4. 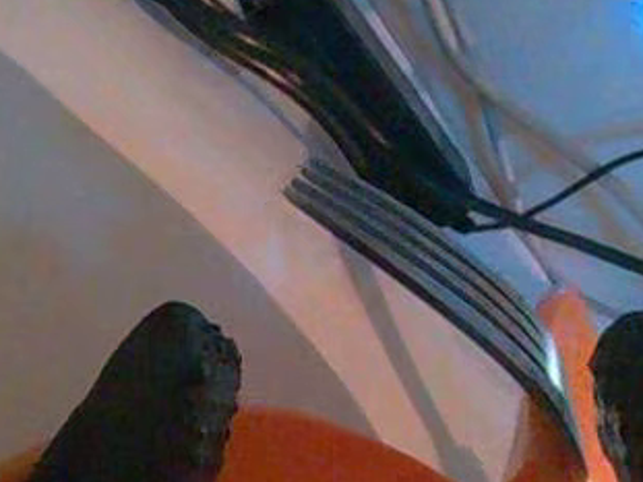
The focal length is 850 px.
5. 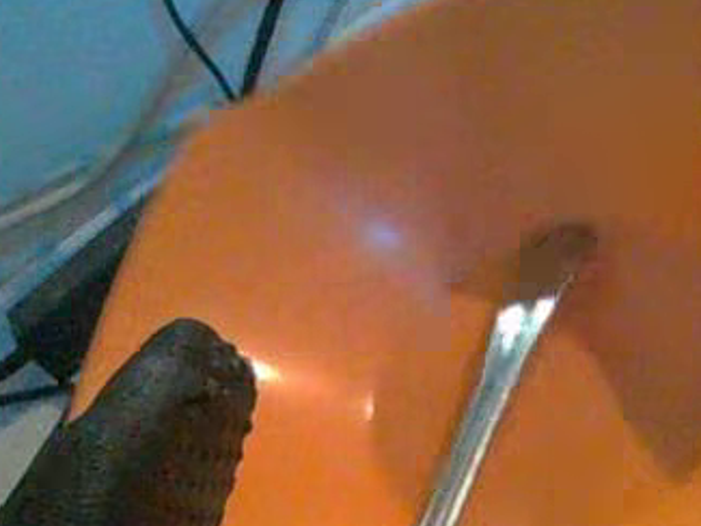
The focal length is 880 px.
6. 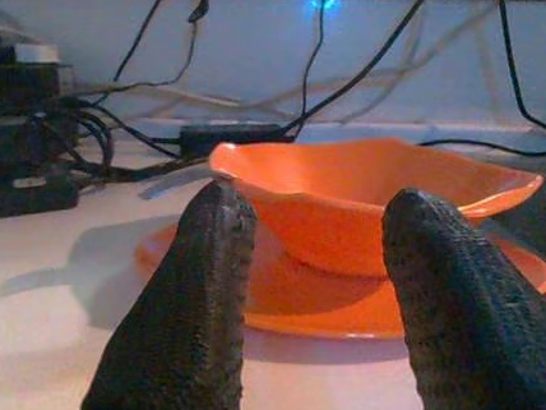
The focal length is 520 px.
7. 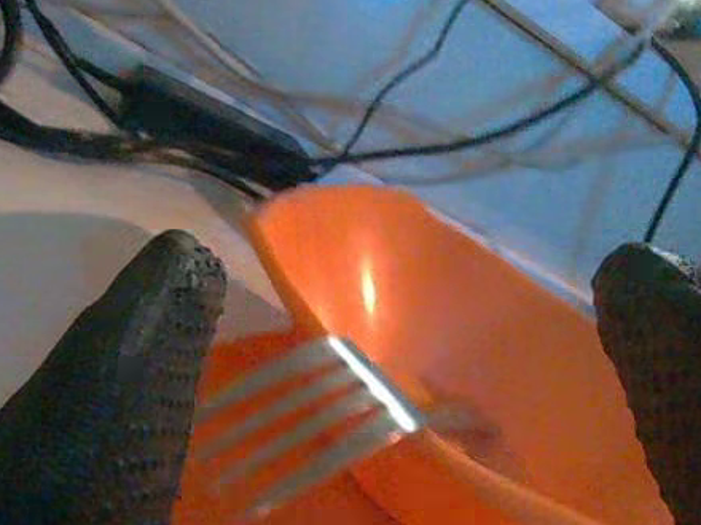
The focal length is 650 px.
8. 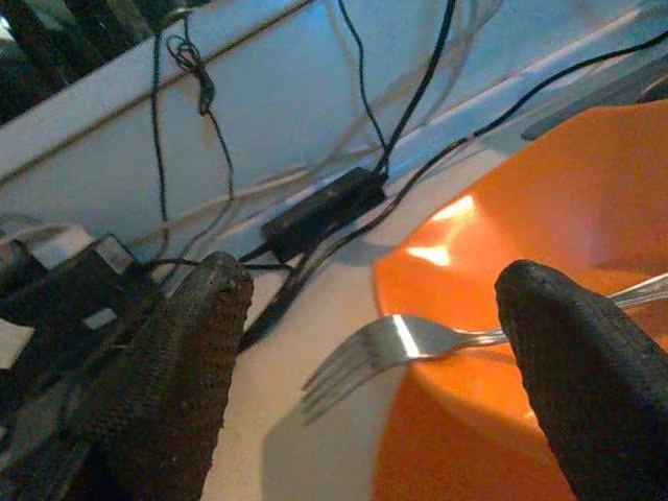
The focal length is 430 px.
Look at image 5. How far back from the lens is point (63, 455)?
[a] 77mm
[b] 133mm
a
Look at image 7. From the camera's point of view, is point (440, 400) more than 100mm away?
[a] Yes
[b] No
a
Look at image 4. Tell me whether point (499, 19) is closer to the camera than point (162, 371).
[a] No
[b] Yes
a
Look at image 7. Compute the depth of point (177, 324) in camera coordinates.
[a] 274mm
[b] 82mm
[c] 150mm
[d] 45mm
b
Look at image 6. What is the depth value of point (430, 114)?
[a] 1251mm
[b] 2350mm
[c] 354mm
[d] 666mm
d
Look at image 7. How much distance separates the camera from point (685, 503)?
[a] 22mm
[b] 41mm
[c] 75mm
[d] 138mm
c
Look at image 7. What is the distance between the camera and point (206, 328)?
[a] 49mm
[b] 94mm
b
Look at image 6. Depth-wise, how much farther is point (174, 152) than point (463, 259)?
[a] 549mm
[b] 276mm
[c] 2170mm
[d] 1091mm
a
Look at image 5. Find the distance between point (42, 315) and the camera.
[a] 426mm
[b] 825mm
a
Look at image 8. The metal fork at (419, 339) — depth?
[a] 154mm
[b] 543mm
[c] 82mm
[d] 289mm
a
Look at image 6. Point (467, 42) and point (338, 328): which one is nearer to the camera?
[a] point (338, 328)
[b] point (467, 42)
a
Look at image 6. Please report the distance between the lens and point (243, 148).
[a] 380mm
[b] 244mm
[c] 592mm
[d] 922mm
a
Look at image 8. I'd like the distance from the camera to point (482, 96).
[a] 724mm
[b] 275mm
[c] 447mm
c
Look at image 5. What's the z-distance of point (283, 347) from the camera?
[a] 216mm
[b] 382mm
a
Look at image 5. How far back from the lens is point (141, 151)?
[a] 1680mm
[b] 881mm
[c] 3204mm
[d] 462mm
d
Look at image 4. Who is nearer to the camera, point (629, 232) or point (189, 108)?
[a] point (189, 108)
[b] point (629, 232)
a
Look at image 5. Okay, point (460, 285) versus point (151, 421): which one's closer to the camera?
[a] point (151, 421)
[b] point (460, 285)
a
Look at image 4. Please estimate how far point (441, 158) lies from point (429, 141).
10mm
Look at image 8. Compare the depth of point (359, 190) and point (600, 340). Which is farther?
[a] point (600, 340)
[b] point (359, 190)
b
